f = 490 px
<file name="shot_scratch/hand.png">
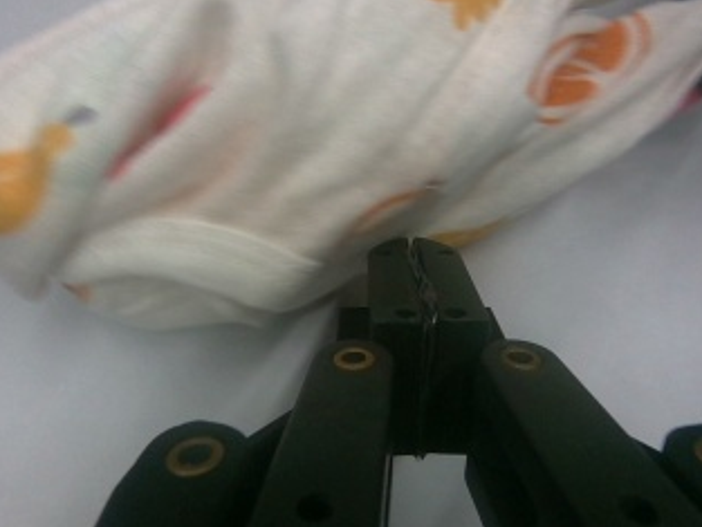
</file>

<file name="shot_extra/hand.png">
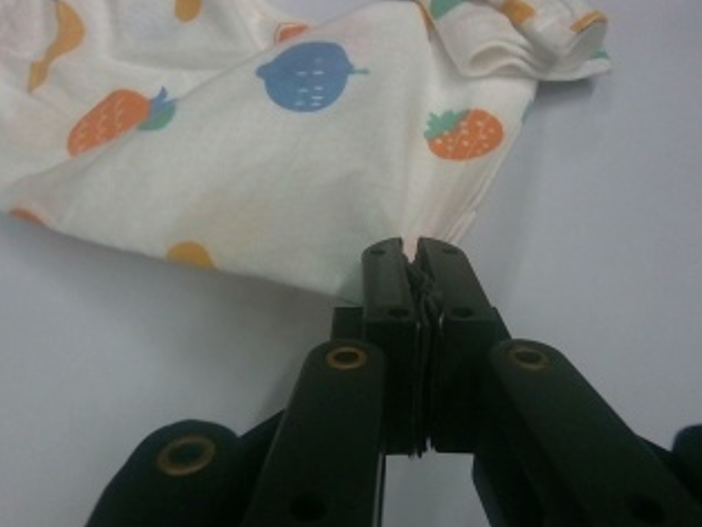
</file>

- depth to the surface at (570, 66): 17 centimeters
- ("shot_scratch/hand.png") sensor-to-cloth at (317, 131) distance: 9 centimeters
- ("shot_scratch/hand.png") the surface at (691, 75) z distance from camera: 10 centimeters
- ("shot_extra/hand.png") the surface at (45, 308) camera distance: 15 centimeters
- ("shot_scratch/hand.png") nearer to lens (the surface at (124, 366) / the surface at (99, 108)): The surface at (99, 108)
